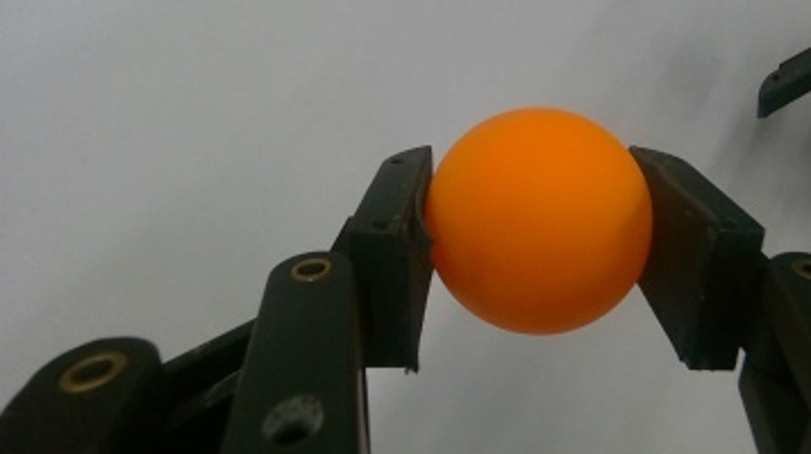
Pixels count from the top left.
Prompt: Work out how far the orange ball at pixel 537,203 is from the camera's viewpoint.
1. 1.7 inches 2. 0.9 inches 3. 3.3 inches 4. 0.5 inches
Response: 3

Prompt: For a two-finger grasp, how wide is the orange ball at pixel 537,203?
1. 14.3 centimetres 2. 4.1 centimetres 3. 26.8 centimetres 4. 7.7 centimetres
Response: 2

